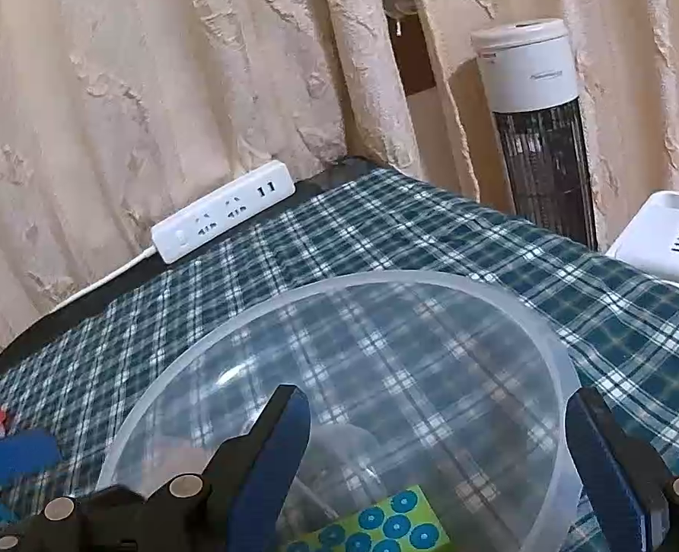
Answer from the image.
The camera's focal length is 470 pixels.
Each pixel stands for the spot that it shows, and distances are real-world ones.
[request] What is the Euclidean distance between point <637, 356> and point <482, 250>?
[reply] About 14.1 cm.
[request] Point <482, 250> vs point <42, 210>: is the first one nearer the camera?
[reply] Yes.
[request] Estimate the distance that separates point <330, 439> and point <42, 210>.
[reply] About 49.3 cm.
